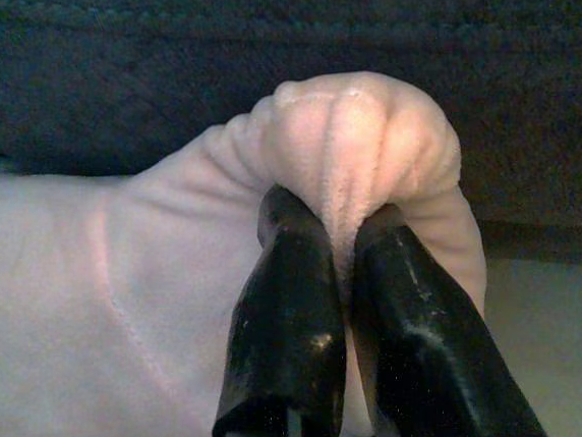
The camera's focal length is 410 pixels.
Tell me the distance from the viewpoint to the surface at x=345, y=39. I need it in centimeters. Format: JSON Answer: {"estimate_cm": 8.4}
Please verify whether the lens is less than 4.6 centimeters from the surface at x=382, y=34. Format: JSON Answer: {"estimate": false}
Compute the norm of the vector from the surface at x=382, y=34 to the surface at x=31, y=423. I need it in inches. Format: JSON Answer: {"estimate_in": 6.2}
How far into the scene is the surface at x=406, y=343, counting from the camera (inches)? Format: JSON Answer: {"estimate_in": 2.3}
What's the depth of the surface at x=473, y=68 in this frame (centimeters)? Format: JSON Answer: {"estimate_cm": 8.6}
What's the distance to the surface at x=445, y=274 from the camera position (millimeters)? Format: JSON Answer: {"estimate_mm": 65}
